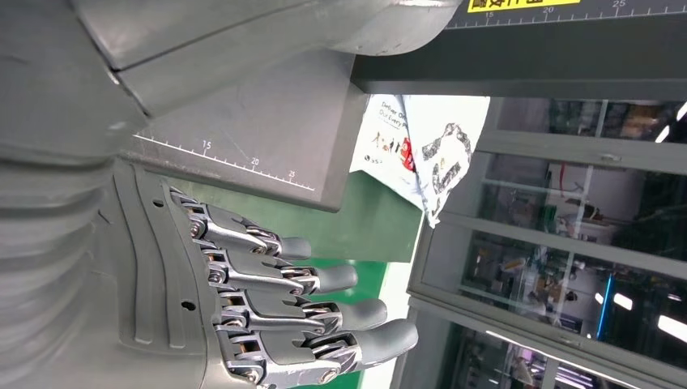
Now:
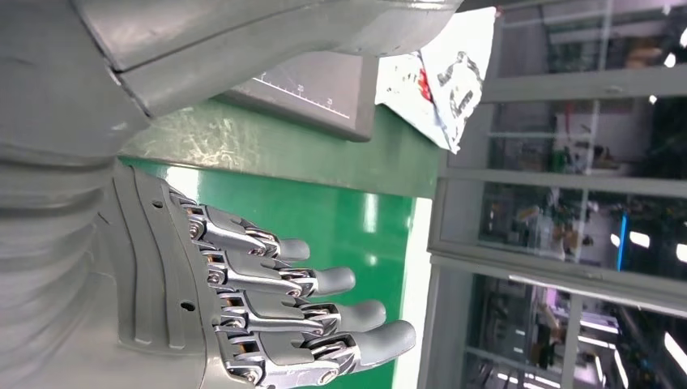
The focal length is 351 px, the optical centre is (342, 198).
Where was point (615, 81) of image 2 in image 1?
[610, 149]
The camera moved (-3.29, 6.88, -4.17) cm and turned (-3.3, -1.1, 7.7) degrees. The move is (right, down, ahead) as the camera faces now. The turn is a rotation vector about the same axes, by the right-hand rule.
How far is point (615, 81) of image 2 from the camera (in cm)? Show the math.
Match in image 1: (610, 149)
Lens distortion: small
Corrected for the turn = (610, 149) rotated by (3.3, 1.1, -7.7) degrees = (614, 90)
Parallax in y = 90 - 81 = 9 px, too small to triangulate
Depth ≈ 194.0 cm
